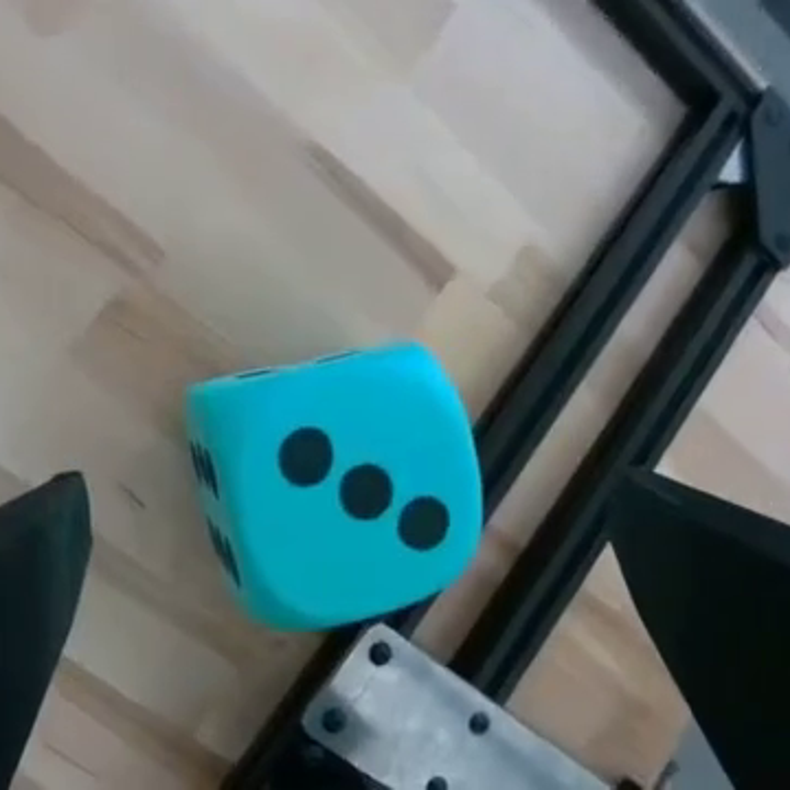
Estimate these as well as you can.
1. What's the remaining forward stroke to the teal die? Tell me briefly.
About 9.3 cm.
